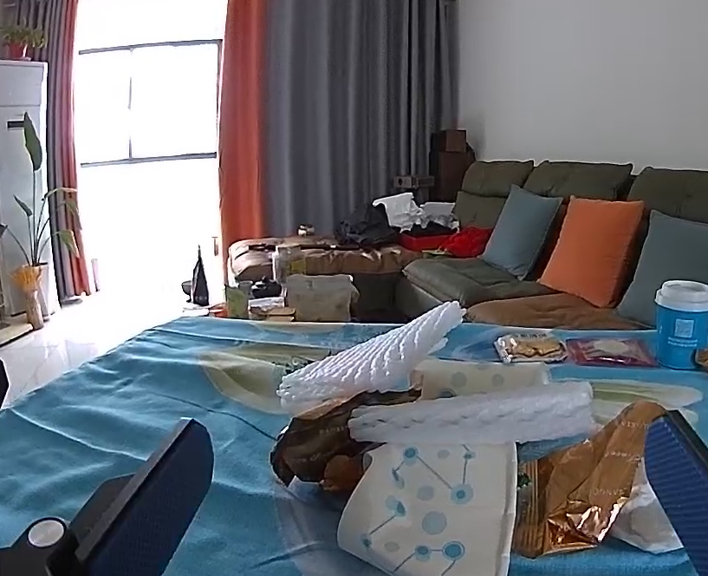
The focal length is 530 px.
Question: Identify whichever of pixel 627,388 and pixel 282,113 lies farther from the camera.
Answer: pixel 282,113

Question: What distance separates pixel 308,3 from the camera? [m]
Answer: 3.56

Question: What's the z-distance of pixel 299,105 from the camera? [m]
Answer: 3.71

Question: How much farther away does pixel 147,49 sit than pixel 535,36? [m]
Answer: 0.69

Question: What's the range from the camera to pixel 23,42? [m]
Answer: 2.87

